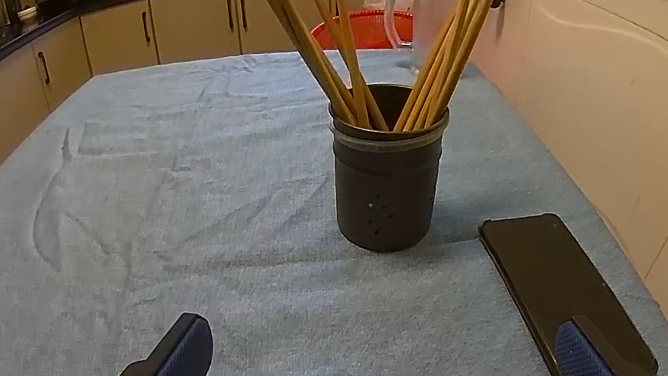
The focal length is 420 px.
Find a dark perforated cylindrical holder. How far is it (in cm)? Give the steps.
Pixel: (390, 183)
Edge pixels: (335, 181), (437, 182)
Apparent size = √((437 − 335)² + (182 − 181)²) = 102 px
Actual size ≈ 7.0 cm
Depth = focal length × actual size ÷ apparent size = 420 × 7.0 ÷ 102 = 28.8 cm
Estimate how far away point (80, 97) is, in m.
0.553
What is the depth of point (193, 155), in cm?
40.6
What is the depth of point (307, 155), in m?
0.410
